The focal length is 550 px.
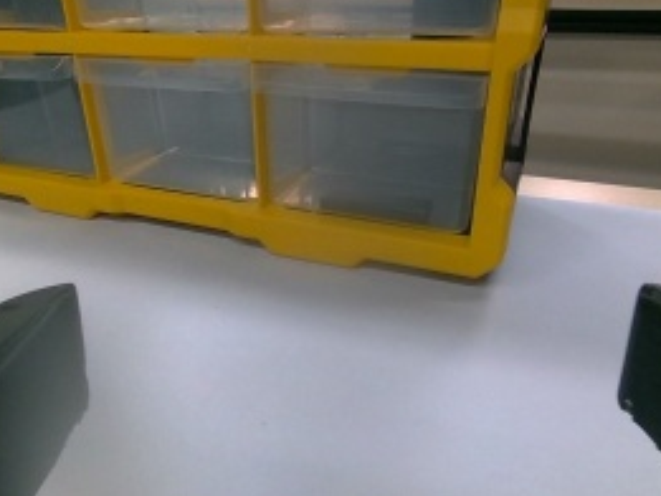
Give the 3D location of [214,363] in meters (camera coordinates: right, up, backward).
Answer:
(-0.050, -0.049, -0.232)

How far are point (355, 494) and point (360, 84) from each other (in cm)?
18.0

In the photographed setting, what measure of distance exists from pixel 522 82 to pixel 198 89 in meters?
0.162

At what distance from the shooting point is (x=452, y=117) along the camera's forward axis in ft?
0.861

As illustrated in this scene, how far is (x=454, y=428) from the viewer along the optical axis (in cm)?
20.0

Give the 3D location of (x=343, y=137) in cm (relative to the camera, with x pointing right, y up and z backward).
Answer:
(0.6, 5.7, -28.8)

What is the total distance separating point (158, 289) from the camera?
286 mm

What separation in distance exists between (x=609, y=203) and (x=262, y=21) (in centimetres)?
25.6

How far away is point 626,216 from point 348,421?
255 millimetres

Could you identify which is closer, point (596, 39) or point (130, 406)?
point (130, 406)

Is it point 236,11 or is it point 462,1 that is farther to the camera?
point 236,11

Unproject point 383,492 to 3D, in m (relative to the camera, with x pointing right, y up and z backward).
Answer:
(0.017, -0.079, -0.176)

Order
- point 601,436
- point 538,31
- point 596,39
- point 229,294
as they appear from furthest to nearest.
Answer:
point 596,39
point 229,294
point 538,31
point 601,436

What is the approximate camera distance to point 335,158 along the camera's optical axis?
29.4cm

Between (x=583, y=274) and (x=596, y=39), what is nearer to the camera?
(x=583, y=274)

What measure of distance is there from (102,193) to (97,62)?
0.082 meters

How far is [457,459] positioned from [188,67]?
0.765 ft

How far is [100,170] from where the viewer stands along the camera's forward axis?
35.3cm

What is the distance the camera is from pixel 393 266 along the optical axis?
0.304m

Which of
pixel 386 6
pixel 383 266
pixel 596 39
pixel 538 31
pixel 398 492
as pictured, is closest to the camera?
pixel 398 492

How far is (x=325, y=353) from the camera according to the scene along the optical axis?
0.784ft

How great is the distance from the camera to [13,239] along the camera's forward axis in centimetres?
34.0

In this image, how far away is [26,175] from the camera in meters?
0.373
